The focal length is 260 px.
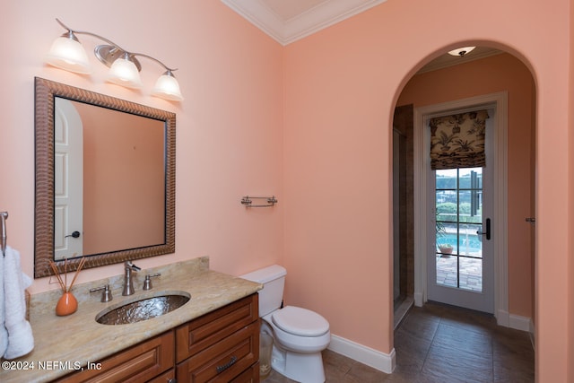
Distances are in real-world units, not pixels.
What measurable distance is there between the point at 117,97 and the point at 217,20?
1.04 metres

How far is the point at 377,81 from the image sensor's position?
2.07 m

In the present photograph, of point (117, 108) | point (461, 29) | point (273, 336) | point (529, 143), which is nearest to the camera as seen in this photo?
point (117, 108)

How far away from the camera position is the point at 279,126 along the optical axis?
260 cm

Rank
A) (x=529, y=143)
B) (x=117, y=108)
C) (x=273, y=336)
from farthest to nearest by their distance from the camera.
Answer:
(x=529, y=143)
(x=273, y=336)
(x=117, y=108)

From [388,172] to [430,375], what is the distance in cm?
157

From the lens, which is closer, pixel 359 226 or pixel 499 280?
pixel 359 226

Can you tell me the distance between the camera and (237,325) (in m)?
1.42

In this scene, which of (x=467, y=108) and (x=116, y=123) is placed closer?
(x=116, y=123)

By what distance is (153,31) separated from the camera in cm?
162

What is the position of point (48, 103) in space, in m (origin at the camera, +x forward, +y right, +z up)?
(1.22, -1.11, 0.41)

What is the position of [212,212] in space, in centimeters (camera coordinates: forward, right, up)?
(196, -56, -15)

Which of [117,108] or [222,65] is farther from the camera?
[222,65]

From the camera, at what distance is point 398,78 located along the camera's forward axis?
1.98m

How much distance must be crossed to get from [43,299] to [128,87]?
3.79 ft

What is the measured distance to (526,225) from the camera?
8.52 feet

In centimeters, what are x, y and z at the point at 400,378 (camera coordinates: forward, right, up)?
(195, 85, -139)

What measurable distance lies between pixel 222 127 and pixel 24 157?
1148 mm

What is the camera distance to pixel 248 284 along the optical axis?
1.55 meters

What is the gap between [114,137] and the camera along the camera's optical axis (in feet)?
4.81

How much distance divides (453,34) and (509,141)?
1.60 meters

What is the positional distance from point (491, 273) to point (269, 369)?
8.57 ft

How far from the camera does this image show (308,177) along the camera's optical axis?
2.46 m
